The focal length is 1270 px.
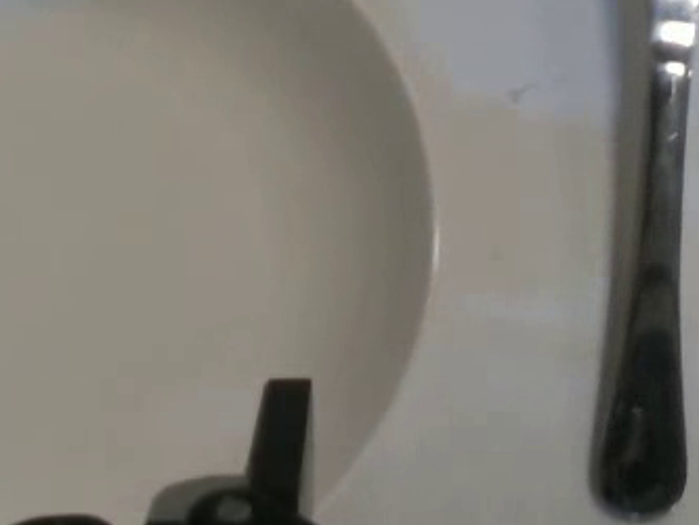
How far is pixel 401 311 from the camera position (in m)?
0.29

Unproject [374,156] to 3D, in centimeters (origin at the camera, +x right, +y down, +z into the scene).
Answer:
(0.6, -2.6, 30.8)

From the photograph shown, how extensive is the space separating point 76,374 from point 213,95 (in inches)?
3.06

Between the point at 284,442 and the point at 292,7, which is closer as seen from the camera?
the point at 284,442

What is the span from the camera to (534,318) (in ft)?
1.04

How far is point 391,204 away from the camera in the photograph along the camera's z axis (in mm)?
305

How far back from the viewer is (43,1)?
322 millimetres

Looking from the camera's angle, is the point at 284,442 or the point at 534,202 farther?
the point at 534,202

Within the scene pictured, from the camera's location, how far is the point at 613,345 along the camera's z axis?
1.040 ft

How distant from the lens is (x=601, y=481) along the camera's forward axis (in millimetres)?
307

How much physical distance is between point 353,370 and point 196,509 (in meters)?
0.16

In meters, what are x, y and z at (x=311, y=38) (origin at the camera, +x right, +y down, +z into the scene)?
(-0.009, -0.056, 0.313)

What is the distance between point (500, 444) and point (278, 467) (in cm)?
17.1

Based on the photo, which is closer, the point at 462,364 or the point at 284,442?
the point at 284,442

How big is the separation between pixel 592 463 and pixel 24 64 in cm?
17.3

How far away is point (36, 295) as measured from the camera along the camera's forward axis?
1.011 feet

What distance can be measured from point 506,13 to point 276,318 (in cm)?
10.5

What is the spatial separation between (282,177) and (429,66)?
5.2 cm

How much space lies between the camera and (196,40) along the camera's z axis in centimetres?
32.3

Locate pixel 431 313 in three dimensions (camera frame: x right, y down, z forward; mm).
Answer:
(20, 13, 317)

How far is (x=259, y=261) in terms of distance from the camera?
0.31m
